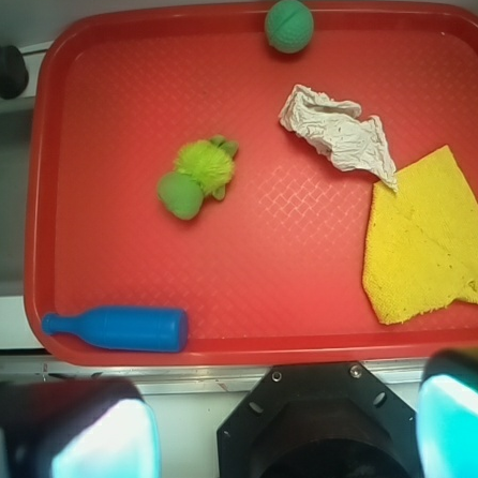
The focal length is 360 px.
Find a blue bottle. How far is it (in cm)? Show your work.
Location: (120, 328)
Edges: (114, 349), (116, 305)
Size in the image = √((116 - 114)² + (349 - 305)²) = 44 px
Real size ≈ 3.3 cm
Depth = focal length · real size / size in the image = 360 · 3.3 / 44 = 27.0 cm
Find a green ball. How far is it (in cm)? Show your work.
Location: (288, 25)
Edges: (265, 26), (313, 26)
Size in the image = 313 - 265 = 48 px
Real size ≈ 4.1 cm
Depth = focal length · real size / size in the image = 360 · 4.1 / 48 = 30.7 cm
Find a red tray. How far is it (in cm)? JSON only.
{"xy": [116, 61], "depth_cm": 31.0}
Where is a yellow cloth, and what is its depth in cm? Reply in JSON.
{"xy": [436, 243], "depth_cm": 28.3}
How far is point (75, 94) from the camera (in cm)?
30.7
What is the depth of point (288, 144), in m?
0.30
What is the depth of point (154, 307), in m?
0.28
